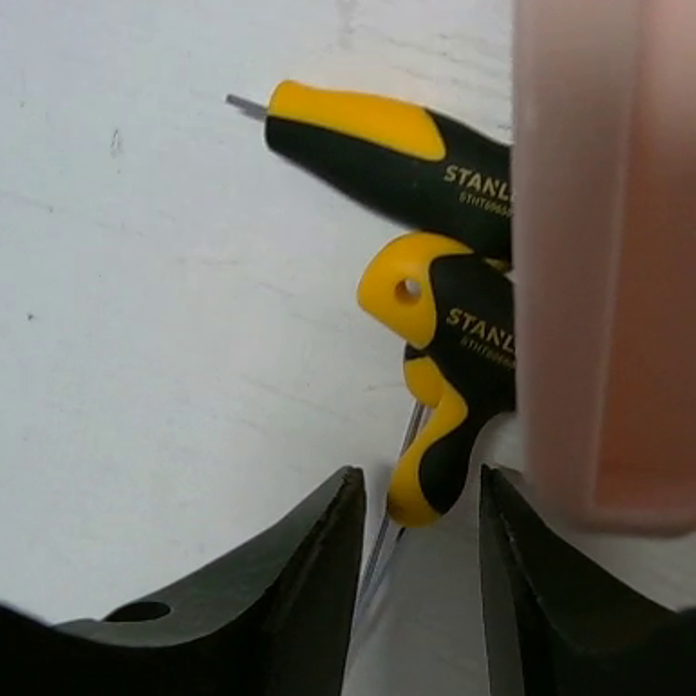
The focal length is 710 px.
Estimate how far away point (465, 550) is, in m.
0.15
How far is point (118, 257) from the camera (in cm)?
17.0
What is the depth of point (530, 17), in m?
0.13
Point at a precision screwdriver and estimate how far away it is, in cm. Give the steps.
Pixel: (423, 170)
Edge pixels: (359, 202), (402, 102)
Apparent span = sqrt((402 - 359)^2 + (202 - 102)^2) = 109 px
Real span ≈ 2.0 cm
Depth = focal length * real span / apparent span = 710 * 2.0 / 109 = 13.0 cm
